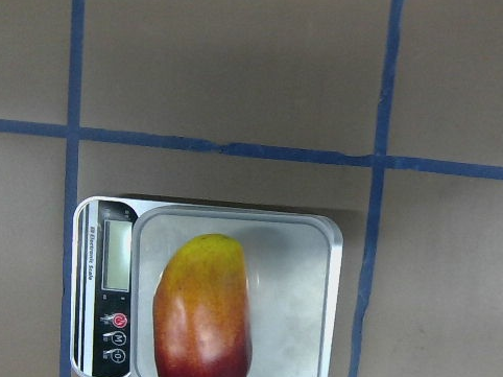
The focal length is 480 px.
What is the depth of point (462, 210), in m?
0.380
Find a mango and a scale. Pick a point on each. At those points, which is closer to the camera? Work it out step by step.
Mango: at (200, 299), depth ≈ 29.6 cm
Scale: at (126, 238), depth ≈ 36.8 cm
Depths: 29.6 < 36.8
Closer to the camera: mango
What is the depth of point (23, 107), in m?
0.379
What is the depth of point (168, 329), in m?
0.294
